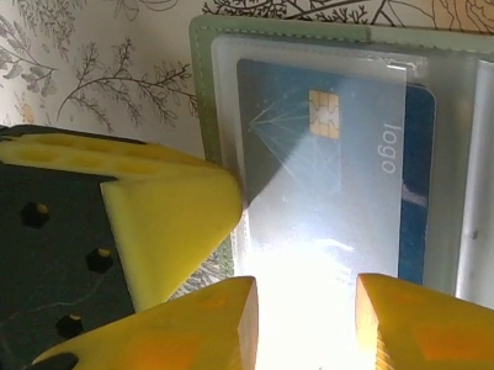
Measured sideways from the fingers, the position of the wallet near (275, 32) is 0.8 centimeters to the left.
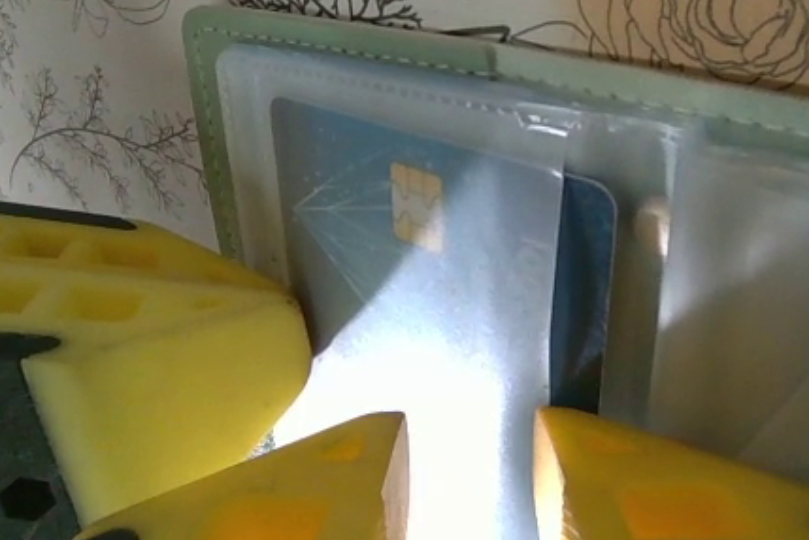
Measured sideways from the fingers, the position of the blue card is 0.9 centimeters to the left.
